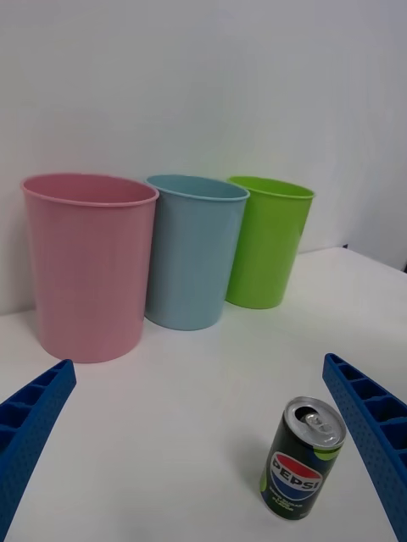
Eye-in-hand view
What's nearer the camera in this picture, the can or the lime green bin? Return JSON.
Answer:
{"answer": "can"}
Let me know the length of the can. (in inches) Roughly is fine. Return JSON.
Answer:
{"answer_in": 4}
